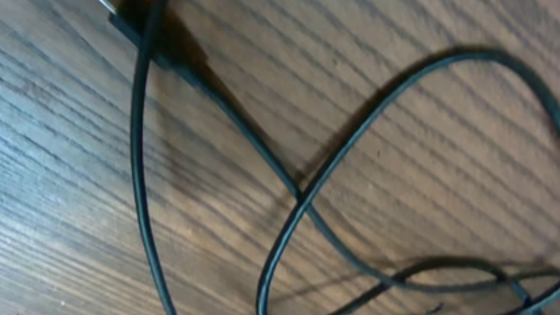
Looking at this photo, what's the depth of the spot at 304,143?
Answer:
17.2cm
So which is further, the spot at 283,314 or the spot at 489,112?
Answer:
the spot at 283,314
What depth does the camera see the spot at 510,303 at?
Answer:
25.7cm
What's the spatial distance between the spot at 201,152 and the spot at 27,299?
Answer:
11.0cm
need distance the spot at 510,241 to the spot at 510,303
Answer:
5.3cm
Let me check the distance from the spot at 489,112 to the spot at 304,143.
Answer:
7.4cm
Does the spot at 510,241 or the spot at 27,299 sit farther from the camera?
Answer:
the spot at 510,241
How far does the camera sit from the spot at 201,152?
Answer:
16.4cm
